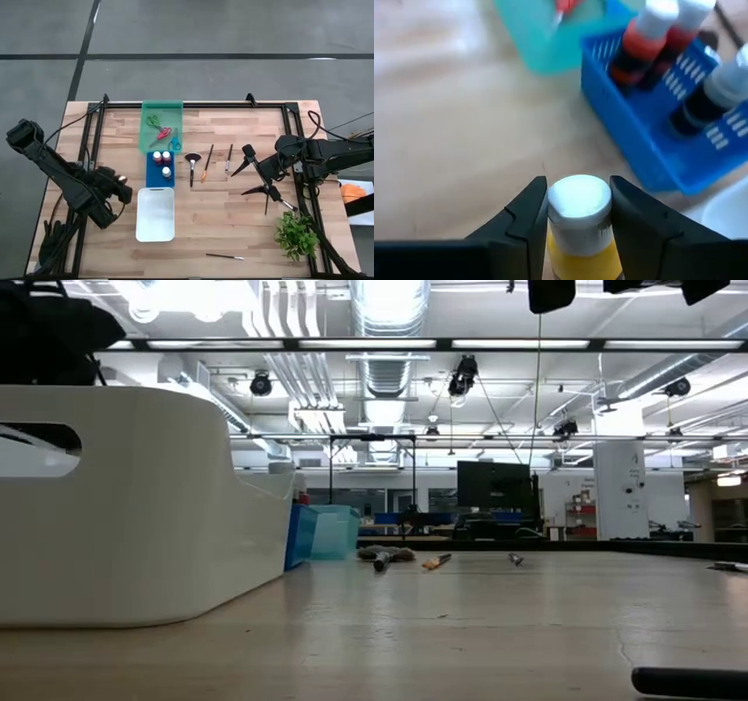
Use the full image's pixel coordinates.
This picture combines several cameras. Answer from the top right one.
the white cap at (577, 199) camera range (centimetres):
9.4
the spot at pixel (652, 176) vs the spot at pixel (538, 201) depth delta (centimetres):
11.9
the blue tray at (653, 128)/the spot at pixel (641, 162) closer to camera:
spot at pixel (641, 162)
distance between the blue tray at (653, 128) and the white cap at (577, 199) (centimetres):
18.6
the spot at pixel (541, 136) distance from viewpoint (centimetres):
23.1
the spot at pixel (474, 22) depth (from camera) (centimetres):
27.9
